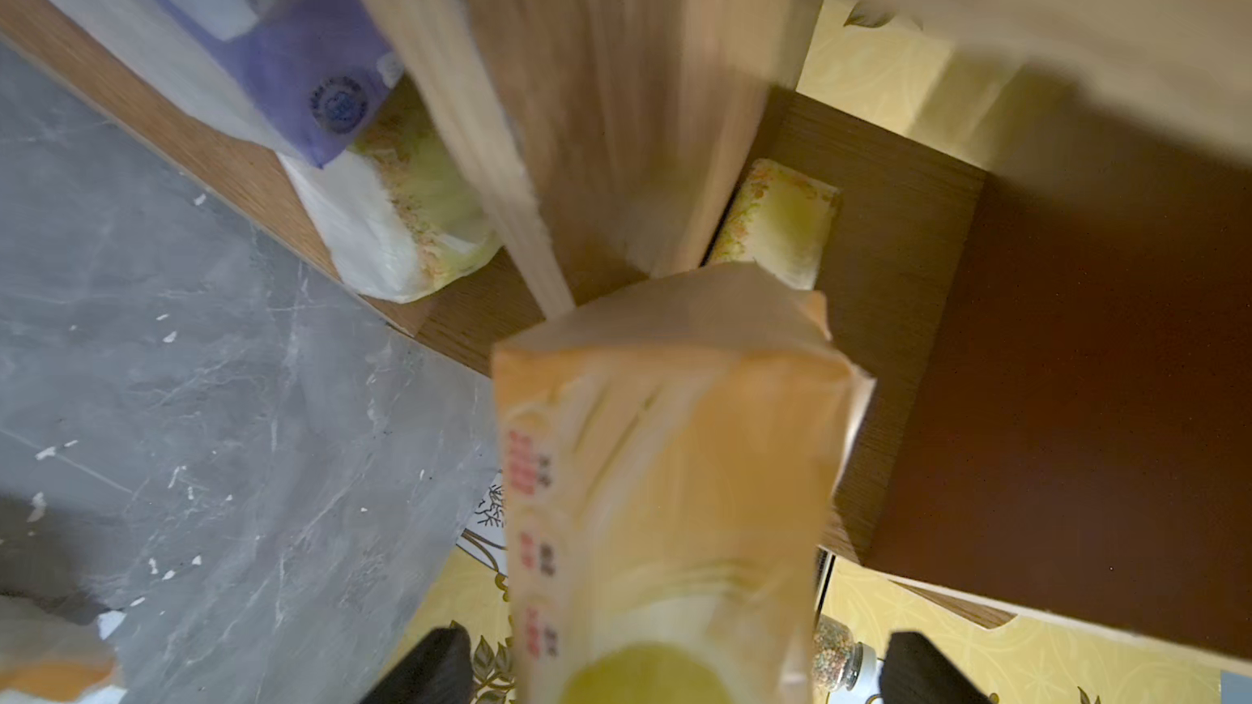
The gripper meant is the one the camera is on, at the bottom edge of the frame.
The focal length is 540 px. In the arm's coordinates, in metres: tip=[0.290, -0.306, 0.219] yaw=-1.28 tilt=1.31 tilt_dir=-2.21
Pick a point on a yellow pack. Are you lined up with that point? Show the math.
Yellow pack: pixel (655, 593)
Spot straight below the gripper: left of the image
Error right in the image: about 0.013 m
Error up in the image: about 0.027 m
Image right, in the arm's axes = (cos(yaw), sin(yaw)) = (cos(-1.28), sin(-1.28)) = (0.287, -0.958)
Image up, in the arm's axes = (-sin(yaw), cos(yaw)) = (0.958, 0.287)
Move = error right * image right + error up * image up = 0.013 * (0.287, -0.958) + 0.027 * (0.958, 0.287) = (0.030, -0.005) m
New position = tip + move = (0.290, -0.306) + (0.030, -0.005) = (0.320, -0.311) m
Distance to move = sqrt(0.030^2 + (-0.005)^2) = 0.030 m
Lined up (within 0.02 m)? 0.030 >= 0.02, so no
